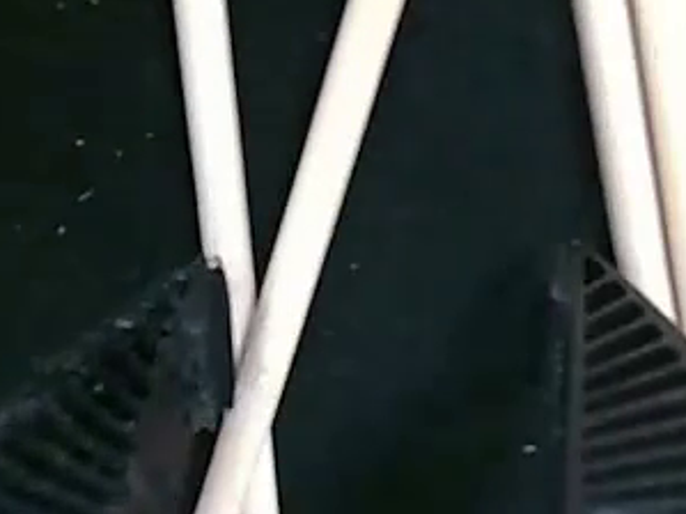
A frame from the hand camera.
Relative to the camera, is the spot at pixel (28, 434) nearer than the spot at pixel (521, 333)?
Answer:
yes
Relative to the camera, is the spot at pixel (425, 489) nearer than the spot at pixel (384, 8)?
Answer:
no
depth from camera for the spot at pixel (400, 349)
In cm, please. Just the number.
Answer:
13.4
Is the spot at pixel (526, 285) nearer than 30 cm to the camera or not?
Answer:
yes
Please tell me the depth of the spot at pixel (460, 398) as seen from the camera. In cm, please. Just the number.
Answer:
13.8
